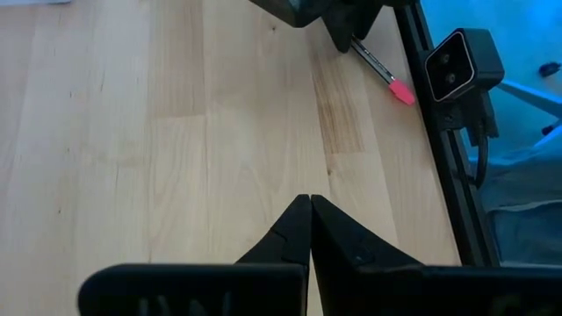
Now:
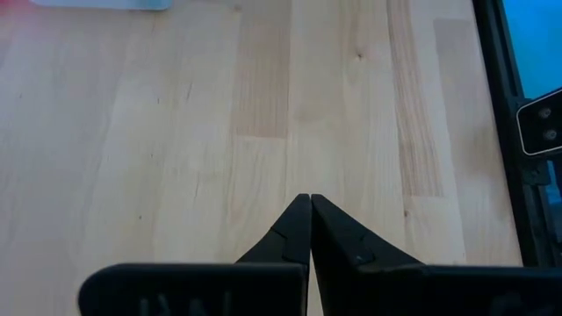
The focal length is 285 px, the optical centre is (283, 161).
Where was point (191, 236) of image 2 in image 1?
[115, 222]
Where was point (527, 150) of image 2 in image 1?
[436, 97]
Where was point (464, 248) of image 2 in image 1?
[389, 200]
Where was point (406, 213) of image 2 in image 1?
[329, 172]
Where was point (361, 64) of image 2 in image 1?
[275, 36]
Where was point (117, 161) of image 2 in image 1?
[30, 158]
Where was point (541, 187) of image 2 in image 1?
[455, 131]
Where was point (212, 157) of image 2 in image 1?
[130, 143]
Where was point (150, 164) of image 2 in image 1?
[66, 157]
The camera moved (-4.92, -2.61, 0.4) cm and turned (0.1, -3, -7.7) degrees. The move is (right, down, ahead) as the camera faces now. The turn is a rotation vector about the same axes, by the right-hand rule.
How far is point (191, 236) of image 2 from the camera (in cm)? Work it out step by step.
Same point in image 1: (115, 222)
Lens distortion: small
Corrected for the turn = (115, 222) rotated by (-0.1, 3, 7.7) degrees = (128, 199)
Parallax in x = 128 - 191 = -63 px
Pixels from centre = 128 - 283 = -155 px
Depth = (focal length · move right - pixels from centre · move ahead) / parallax = (285 · (-4.92) - (-155) · 0.4) / (-63) = (-1402.2 - (-62)) / (-63) = -1340.2 / (-63) = 21.3 cm
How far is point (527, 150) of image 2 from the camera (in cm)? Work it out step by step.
Same point in image 1: (436, 97)
Lens distortion: small
Corrected for the turn = (436, 97) rotated by (-0.1, 3, 7.7) degrees = (463, 118)
Parallax in x = 463 - 527 = -64 px
Pixels from centre = 463 - 283 = 180 px
Depth = (focal length · move right - pixels from centre · move ahead) / parallax = (285 · (-4.92) - 180 · 0.4) / (-64) = (-1402.2 - 72) / (-64) = -1474.2 / (-64) = 23.0 cm
